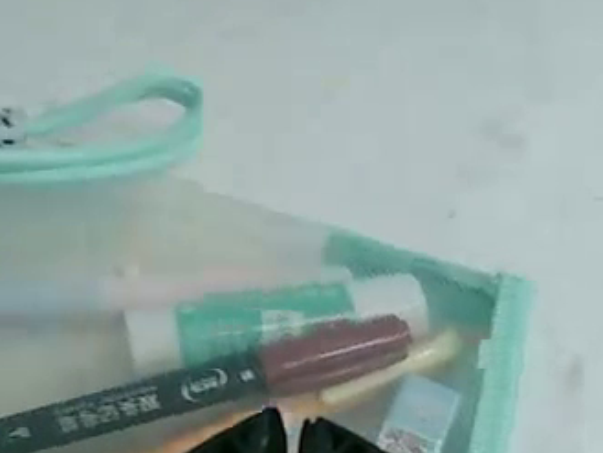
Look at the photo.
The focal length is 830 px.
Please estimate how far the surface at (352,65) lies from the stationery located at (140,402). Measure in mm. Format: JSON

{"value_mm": 161}

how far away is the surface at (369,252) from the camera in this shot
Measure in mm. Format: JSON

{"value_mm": 258}

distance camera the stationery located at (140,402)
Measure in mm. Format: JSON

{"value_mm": 201}

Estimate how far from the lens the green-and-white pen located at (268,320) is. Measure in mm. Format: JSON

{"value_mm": 220}

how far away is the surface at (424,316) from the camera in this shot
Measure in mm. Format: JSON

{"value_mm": 235}

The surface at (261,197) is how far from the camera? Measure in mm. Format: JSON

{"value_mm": 270}

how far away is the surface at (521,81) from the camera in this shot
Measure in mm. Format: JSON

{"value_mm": 316}

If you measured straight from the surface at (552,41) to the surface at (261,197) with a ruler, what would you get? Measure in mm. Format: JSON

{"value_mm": 141}

